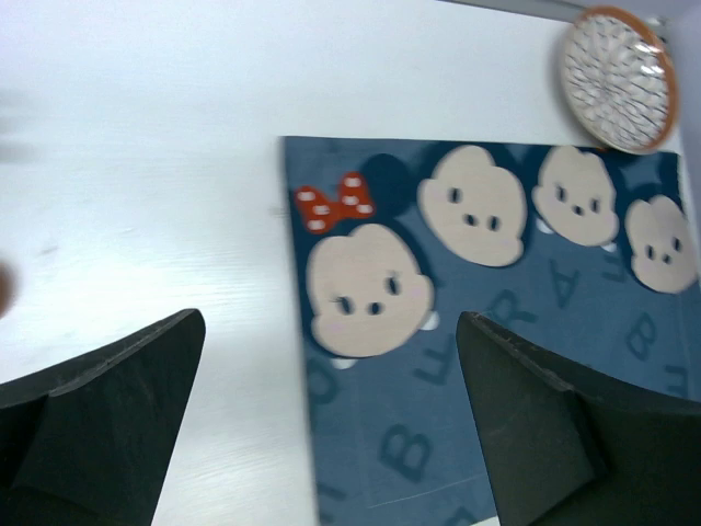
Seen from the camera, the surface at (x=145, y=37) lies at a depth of 0.392 metres.
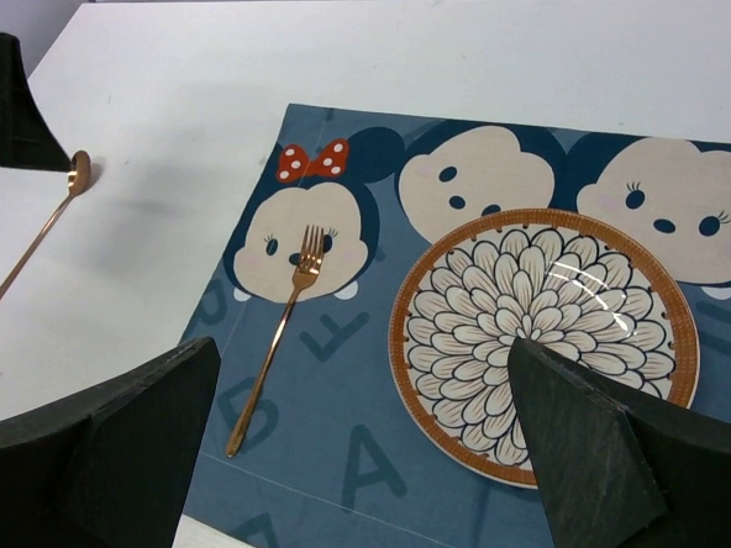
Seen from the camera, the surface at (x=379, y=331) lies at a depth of 0.405 metres.
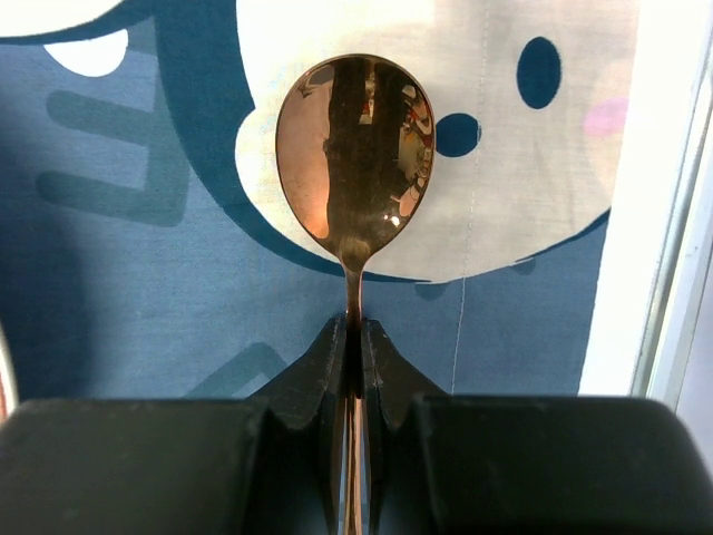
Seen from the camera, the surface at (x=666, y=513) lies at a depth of 0.028 metres.
